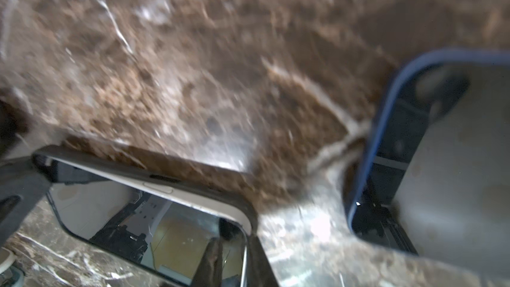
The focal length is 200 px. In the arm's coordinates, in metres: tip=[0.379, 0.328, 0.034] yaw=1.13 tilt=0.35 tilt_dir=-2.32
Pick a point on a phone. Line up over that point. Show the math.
Phone: at (151, 218)
Where the gripper would land: (236, 234)
Error right in the picture ≈ -0.057 m
Error up in the picture ≈ -0.011 m (measured parallel to the ground, though from here the point appears above the landing spot)
Picture right, in the arm's axes = (cos(yaw), sin(yaw)) = (cos(1.13), sin(1.13)) = (0.427, 0.904)
Picture up, in the arm's axes = (-sin(yaw), cos(yaw)) = (-0.904, 0.427)
Move = error right × picture right + error up × picture up = -0.057 × (0.427, 0.904) + (-0.011) × (-0.904, 0.427) = (-0.014, -0.056) m
Target = tip + move = (0.379, 0.328) + (-0.014, -0.056) = (0.365, 0.272) m
Distance to move = √((-0.014)² + (-0.056)²) = 0.058 m
Lined up to begin with (within 0.02 m)? 0.058 ≥ 0.02, so no
